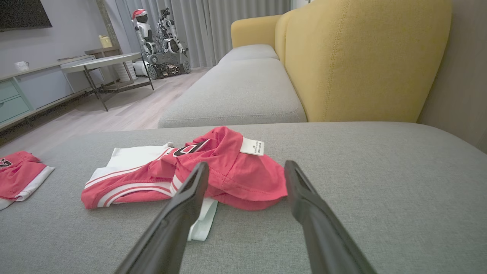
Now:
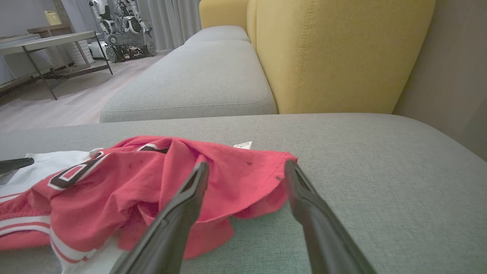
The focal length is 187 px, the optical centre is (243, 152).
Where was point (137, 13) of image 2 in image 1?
[175, 35]
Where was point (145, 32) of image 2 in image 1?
[182, 52]
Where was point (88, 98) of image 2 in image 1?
[134, 110]
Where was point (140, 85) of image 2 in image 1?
[190, 99]
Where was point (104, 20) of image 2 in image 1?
[147, 42]
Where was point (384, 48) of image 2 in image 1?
[404, 65]
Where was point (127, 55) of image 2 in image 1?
[165, 73]
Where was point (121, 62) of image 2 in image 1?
[161, 79]
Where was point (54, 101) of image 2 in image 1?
[106, 112]
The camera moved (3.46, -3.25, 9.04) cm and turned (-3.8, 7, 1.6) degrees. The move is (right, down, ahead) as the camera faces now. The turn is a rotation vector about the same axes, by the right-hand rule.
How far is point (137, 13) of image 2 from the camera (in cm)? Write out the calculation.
Same point in image 1: (175, 35)
Lens distortion: small
Without the rotation = (175, 35) rotated by (3.8, -7, -1.6) degrees = (140, 12)
Disparity in x = 140 − 137 = 3 px, too small to triangulate
Depth by eye ≈ 264.9 cm
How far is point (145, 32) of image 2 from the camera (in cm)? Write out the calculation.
Same point in image 1: (182, 52)
Lens distortion: small
Without the rotation = (182, 52) rotated by (3.8, -7, -1.6) degrees = (149, 32)
Disparity in x = 149 − 145 = 4 px, too small to triangulate
Depth by eye ≈ 276.6 cm
